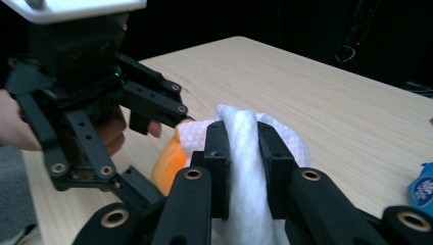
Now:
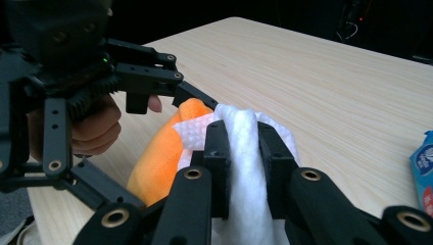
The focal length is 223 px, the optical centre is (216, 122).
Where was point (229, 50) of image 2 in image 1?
[234, 69]
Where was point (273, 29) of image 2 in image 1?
[276, 50]
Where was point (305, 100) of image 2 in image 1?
[307, 124]
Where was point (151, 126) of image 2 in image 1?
[157, 141]
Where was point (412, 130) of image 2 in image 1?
[409, 160]
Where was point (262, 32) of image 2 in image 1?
[266, 53]
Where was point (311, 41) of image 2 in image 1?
[313, 65]
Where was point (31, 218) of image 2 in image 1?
[30, 227]
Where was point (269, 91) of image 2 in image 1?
[272, 112]
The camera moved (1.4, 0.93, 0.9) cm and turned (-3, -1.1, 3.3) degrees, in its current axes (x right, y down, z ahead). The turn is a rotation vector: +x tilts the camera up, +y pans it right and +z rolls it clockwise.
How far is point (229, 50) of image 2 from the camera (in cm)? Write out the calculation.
Match in image 1: (234, 69)
Lens distortion: small
Corrected for the turn = (234, 69) rotated by (3, 1.1, -3.3) degrees = (235, 55)
Shift in x = 235 − 229 = 6 px, too small to triangulate
Estimated depth ≈ 49.1 cm
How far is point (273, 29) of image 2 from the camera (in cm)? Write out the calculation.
Match in image 1: (276, 50)
Lens distortion: small
Corrected for the turn = (276, 50) rotated by (3, 1.1, -3.3) degrees = (277, 33)
Shift in x = 277 − 273 = 4 px, too small to triangulate
Estimated depth ≈ 58.6 cm
